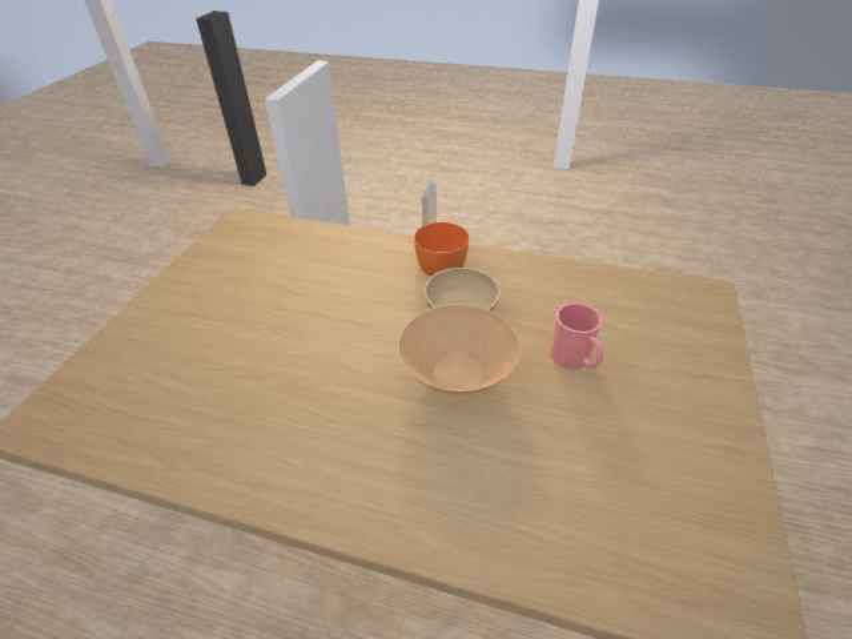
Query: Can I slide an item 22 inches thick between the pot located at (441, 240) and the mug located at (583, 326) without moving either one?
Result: no
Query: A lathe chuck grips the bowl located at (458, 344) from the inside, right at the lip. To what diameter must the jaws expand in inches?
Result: 8
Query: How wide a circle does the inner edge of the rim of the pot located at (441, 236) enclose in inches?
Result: 5
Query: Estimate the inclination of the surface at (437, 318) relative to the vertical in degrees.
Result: 33
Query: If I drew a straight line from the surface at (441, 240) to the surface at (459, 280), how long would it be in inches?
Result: 6
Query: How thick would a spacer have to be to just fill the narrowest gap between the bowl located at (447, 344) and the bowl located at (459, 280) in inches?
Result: 1
